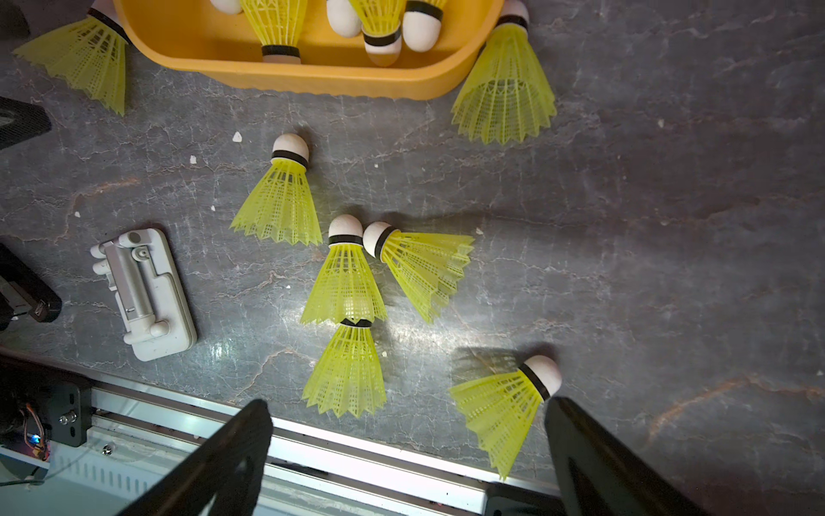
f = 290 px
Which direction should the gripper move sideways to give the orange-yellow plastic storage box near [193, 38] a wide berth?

right

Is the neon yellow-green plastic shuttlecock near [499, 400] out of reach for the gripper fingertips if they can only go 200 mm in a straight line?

nope

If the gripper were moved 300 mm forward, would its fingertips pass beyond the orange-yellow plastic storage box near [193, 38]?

yep

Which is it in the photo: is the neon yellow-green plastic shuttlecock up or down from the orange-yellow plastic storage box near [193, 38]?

down

